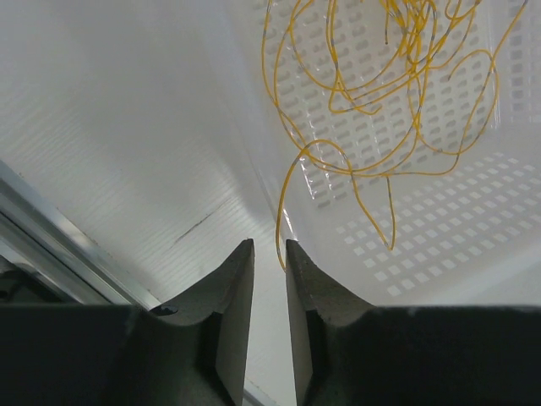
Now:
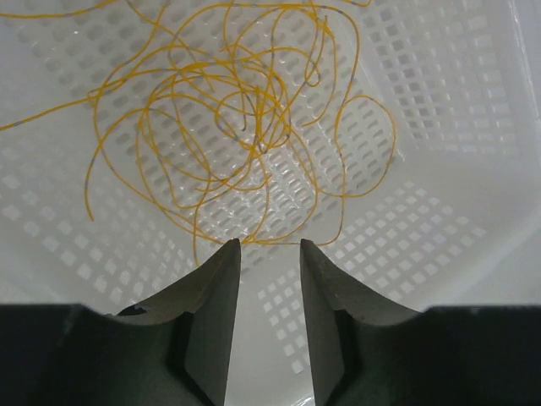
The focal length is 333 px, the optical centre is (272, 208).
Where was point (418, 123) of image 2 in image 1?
[525, 92]
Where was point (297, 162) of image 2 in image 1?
[407, 103]
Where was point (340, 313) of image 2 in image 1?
on the gripper
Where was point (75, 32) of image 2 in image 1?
out of view
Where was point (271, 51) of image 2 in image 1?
out of view
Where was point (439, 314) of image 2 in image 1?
on the gripper
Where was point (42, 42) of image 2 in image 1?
out of view
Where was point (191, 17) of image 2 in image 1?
out of view
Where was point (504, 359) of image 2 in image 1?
on the gripper
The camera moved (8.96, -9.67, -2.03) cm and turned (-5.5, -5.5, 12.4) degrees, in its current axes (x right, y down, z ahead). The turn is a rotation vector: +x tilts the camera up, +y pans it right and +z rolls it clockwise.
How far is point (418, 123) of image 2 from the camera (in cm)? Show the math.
In image 1: (525, 92)
Lens distortion: small
Corrected for the turn = (525, 92) rotated by (5.5, 5.5, -12.4) degrees = (554, -20)
Shift in y = -20 - 123 = -143 px
Pixels from centre = -20 - 208 = -228 px
Depth = (focal length * move down - pixels from centre * move ahead) / shift = (333 * (-9.67) - (-228) * (-2.03)) / (-143) = (-3220.11 - 462.84) / (-143) = -3682.95 / (-143) = 25.8 cm
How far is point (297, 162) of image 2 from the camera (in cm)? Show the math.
In image 1: (407, 103)
Lens distortion: small
Corrected for the turn = (407, 103) rotated by (5.5, 5.5, -12.4) degrees = (420, 28)
Shift in y = 28 - 162 = -134 px
Pixels from centre = 28 - 208 = -180 px
Depth = (focal length * move down - pixels from centre * move ahead) / shift = (333 * (-9.67) - (-180) * (-2.03)) / (-134) = (-3220.11 - 365.4) / (-134) = -3585.51 / (-134) = 26.8 cm
